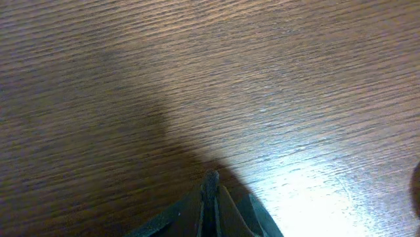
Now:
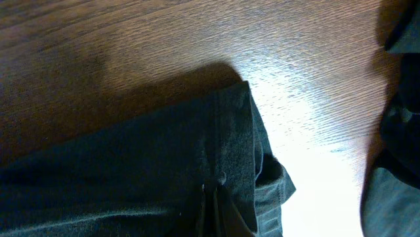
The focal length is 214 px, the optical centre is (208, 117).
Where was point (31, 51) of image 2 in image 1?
[93, 225]
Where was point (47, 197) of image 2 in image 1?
out of view
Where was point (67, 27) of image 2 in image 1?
[123, 209]
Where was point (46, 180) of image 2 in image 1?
out of view
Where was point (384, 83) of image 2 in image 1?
out of view
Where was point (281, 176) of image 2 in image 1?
out of view
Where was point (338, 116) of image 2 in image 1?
out of view
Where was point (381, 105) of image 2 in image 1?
out of view
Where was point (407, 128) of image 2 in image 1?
out of view
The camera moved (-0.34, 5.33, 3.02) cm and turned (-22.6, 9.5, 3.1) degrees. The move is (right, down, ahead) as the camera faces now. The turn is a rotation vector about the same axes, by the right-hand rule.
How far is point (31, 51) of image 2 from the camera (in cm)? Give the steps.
Match in image 1: (93, 225)
Lens distortion: small
Corrected for the turn = (93, 225) rotated by (22.6, -9.5, -3.1) degrees = (64, 145)
Parallax in y = 145 - 51 = 94 px
Pixels from centre = 145 - 117 = 28 px
Depth = (focal length × move down - pixels from centre × move ahead) / parallax = (214 × 5.33 - 28 × 3.02) / 94 = (1140.62 - 84.56) / 94 = 1056.06 / 94 = 11.2 cm
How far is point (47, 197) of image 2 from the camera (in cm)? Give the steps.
Match in image 1: out of view, so can't triangulate
Depth ≈ 15.2 cm
